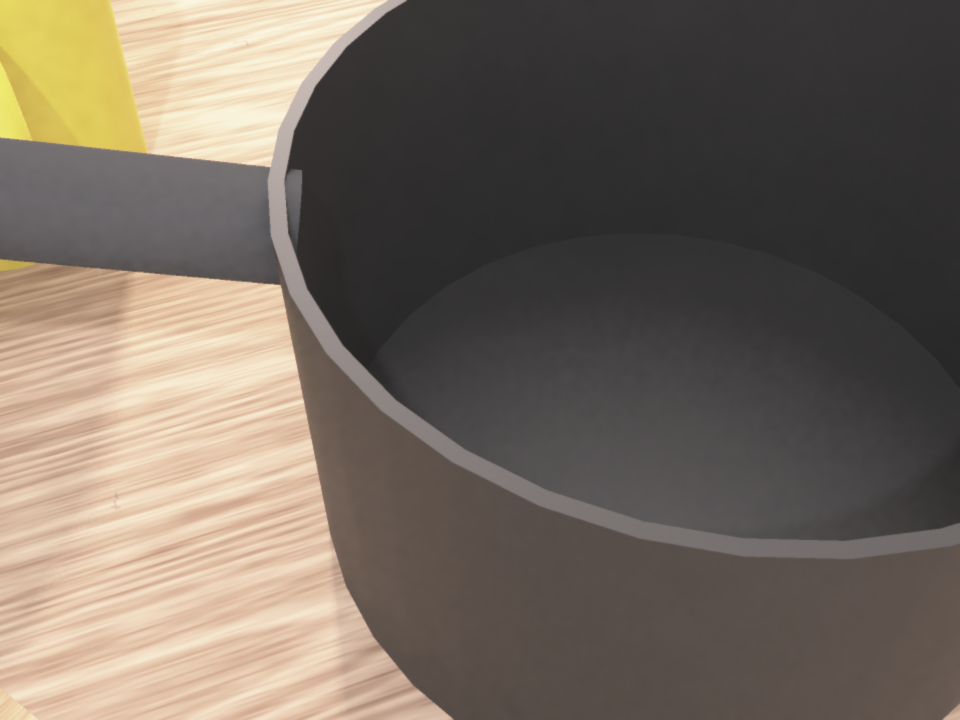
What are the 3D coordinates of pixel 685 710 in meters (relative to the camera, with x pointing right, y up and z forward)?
(0.035, -0.060, 0.212)

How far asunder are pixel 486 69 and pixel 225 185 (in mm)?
94

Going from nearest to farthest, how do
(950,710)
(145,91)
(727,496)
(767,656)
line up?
1. (767,656)
2. (950,710)
3. (727,496)
4. (145,91)

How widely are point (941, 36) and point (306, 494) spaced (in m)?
0.179

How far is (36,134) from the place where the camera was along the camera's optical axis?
31.7 centimetres

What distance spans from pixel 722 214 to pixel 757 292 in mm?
24

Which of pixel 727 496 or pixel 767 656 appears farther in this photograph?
pixel 727 496

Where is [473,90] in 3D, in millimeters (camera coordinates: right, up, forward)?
(-2, 64, 295)

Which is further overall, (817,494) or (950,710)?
(817,494)

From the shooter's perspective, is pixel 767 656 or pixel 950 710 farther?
pixel 950 710

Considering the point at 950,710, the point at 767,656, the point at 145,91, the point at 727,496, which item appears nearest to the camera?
the point at 767,656

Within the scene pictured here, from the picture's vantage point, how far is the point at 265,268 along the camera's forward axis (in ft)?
0.739

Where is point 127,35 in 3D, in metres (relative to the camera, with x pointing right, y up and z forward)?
(-0.119, 0.110, 0.416)

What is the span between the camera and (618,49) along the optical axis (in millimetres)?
303

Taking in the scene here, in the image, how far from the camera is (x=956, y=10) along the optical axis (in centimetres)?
26.9

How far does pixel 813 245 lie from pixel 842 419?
0.177 ft

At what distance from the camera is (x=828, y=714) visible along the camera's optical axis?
8.49 inches

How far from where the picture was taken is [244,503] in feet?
0.957

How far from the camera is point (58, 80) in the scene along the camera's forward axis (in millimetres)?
313

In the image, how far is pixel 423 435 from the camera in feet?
0.609

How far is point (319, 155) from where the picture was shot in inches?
9.90

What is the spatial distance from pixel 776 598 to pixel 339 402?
2.99 inches

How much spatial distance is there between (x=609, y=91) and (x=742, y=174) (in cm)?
4.5
